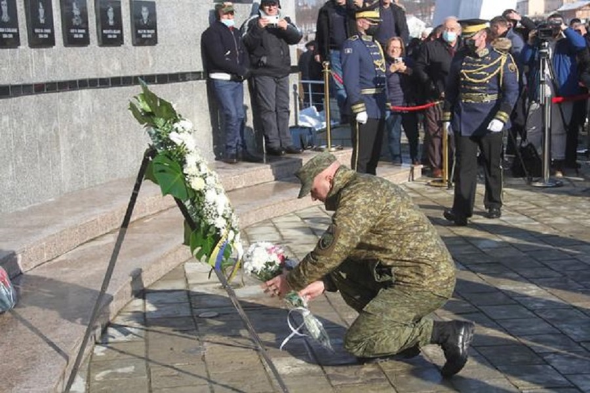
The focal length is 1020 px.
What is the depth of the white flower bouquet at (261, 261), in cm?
579.3
